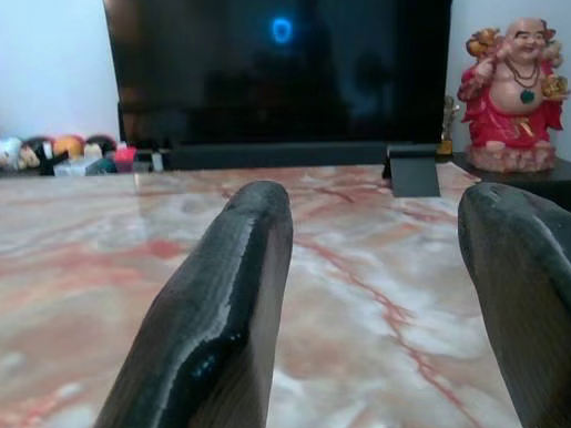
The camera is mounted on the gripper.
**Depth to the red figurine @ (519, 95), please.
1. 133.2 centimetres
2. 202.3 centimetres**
1

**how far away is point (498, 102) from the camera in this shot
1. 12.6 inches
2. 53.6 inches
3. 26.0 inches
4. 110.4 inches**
2

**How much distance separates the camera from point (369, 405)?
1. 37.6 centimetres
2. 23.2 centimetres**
2

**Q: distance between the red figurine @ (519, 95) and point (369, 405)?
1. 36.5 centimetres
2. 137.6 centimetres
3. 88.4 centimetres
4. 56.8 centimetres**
2

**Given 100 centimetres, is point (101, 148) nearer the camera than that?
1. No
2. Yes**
1

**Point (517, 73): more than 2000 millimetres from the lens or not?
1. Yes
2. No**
2

